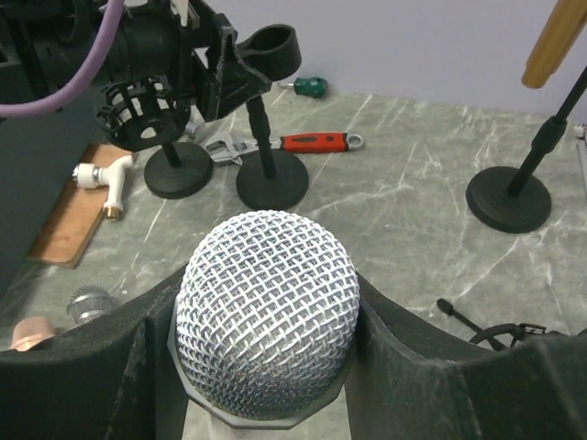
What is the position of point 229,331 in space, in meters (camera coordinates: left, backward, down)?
(0.014, -0.088, 0.025)

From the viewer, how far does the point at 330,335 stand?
93 mm

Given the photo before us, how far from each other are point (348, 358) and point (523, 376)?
7.2 cm

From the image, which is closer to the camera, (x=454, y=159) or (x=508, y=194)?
(x=508, y=194)

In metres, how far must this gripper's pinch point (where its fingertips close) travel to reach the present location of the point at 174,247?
0.44

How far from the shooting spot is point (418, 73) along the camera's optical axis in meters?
0.66

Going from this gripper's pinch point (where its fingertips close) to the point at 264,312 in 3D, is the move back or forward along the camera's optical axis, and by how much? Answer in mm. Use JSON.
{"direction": "back", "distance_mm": 60}

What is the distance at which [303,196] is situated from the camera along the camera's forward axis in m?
0.59

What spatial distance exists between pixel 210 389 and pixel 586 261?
22.75 inches

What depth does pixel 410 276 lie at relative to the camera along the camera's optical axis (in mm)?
517

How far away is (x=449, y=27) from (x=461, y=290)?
381mm

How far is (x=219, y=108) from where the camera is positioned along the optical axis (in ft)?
1.29

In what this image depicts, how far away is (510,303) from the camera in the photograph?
489 millimetres

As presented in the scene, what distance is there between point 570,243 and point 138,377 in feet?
1.98

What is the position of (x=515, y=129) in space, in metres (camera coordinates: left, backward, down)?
(-0.357, -0.646, -0.146)

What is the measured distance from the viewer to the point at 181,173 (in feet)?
2.02

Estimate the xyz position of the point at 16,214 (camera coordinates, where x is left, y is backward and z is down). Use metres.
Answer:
(0.378, -0.528, -0.007)

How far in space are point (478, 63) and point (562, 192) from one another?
0.23 m

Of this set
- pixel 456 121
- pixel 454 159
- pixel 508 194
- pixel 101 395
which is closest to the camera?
pixel 101 395

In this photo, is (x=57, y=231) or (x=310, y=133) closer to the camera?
(x=57, y=231)

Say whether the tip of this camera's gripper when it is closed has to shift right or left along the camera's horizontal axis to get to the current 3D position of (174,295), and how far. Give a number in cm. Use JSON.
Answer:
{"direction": "left", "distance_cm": 2.2}

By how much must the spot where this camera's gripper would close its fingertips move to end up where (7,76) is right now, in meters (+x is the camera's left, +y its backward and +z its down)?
(0.185, -0.114, -0.116)

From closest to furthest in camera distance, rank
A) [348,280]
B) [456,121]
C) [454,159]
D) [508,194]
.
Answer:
1. [348,280]
2. [508,194]
3. [454,159]
4. [456,121]

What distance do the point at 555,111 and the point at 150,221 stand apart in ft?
2.19

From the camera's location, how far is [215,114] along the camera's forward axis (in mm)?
379

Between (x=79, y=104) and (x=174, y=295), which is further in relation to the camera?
(x=79, y=104)

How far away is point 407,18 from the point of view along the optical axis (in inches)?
23.26
